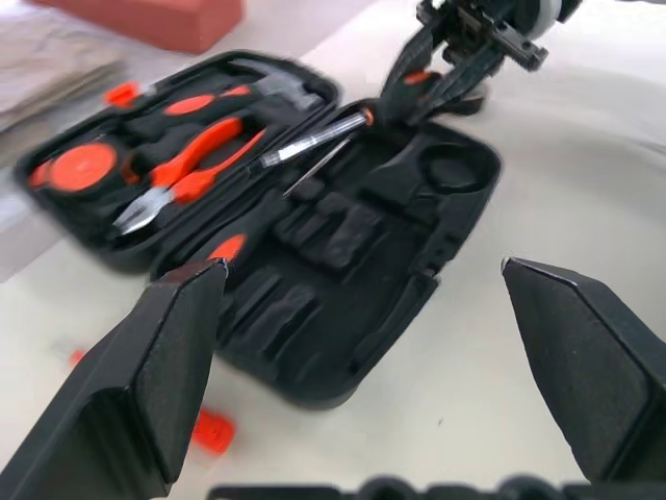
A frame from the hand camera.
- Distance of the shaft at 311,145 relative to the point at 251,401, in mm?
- Approximately 184 millimetres.
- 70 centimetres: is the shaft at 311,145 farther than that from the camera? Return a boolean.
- False
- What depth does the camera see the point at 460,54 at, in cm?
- Approximately 31.8 centimetres.
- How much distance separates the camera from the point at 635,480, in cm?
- Approximately 6.2 centimetres.
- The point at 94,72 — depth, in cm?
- Approximately 37.1 centimetres.
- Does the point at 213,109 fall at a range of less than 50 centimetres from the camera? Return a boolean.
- True
